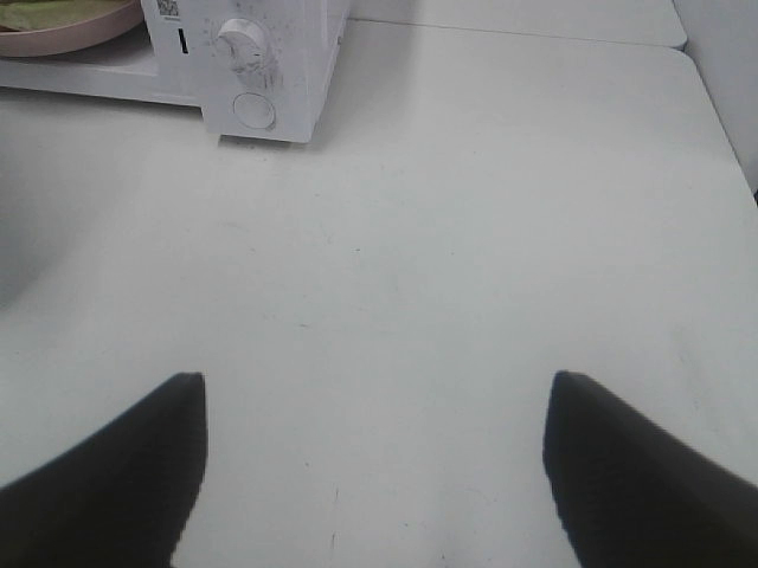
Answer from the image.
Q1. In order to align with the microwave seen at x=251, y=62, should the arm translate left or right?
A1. Left.

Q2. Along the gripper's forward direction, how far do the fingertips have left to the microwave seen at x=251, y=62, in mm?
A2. Around 367 mm.

